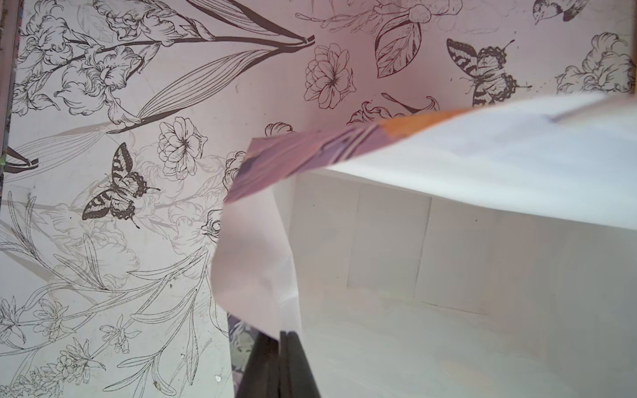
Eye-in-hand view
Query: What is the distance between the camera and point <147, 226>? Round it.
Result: 31 centimeters
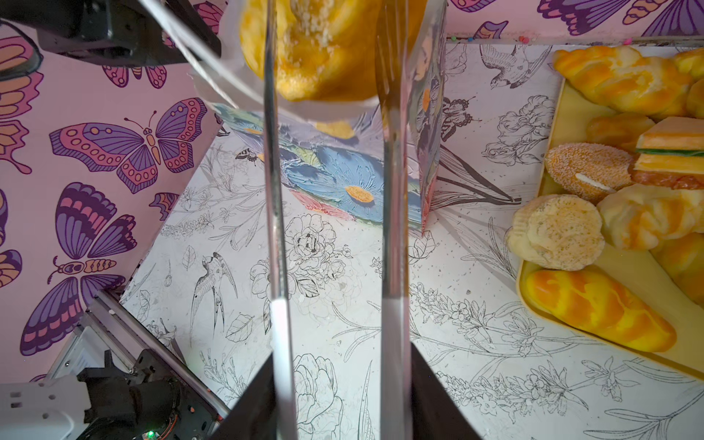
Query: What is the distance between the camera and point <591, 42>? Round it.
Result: 41 centimeters
